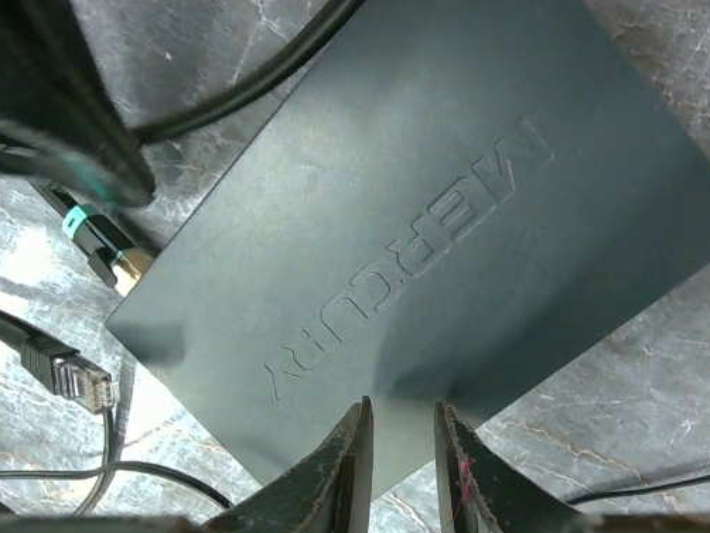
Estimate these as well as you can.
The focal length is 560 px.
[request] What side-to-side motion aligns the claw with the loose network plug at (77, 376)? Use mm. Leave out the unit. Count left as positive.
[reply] 103
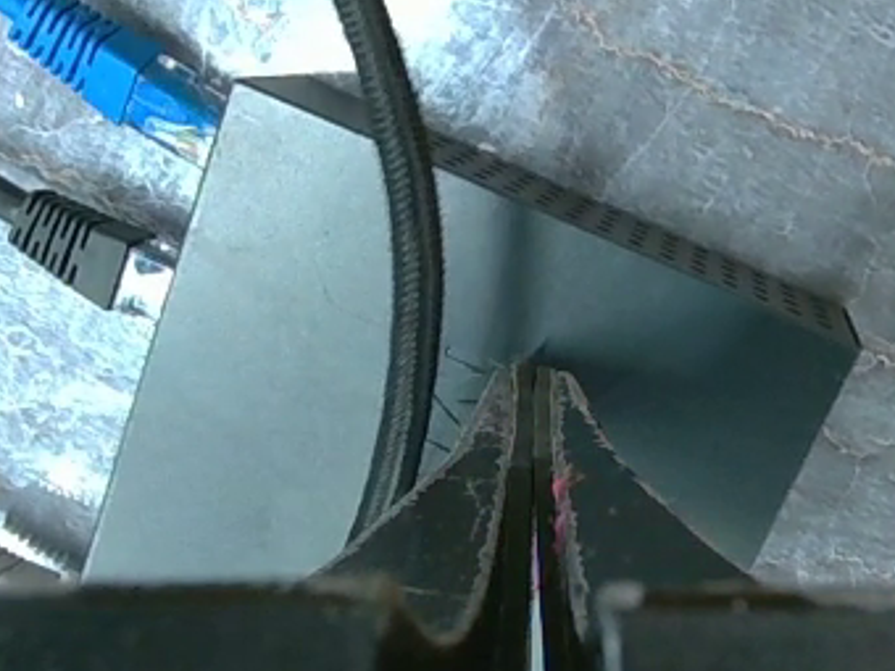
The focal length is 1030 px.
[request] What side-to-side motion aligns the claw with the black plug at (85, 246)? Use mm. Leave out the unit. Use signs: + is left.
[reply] 75
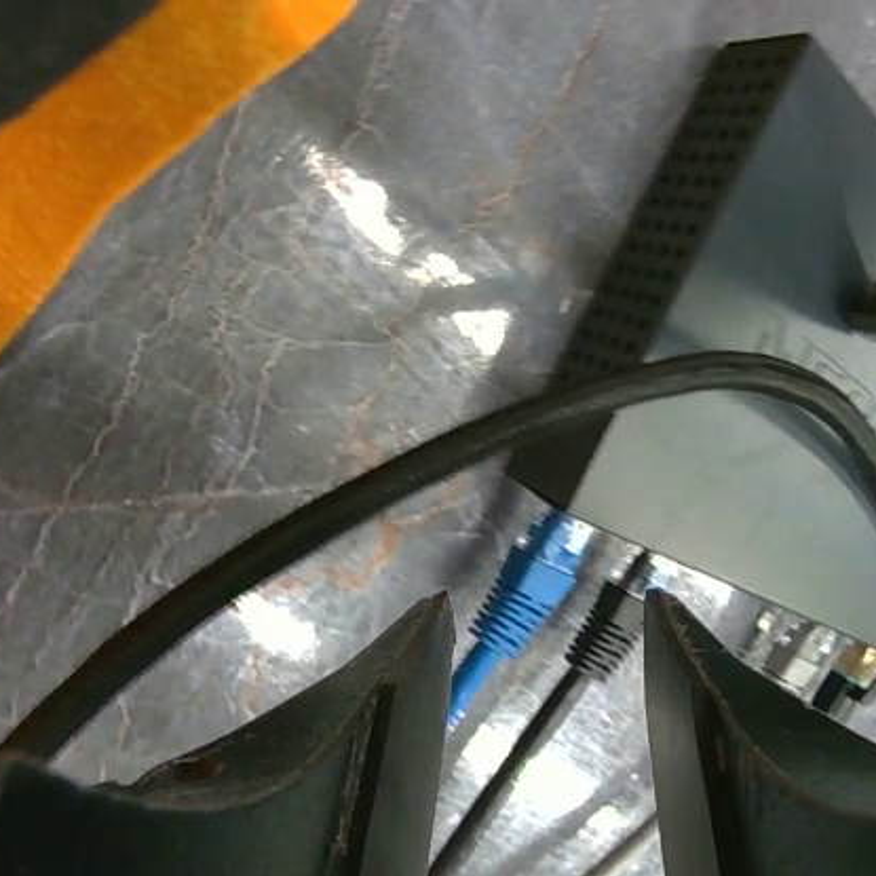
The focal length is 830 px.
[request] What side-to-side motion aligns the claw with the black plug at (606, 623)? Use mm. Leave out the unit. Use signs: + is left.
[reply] -14
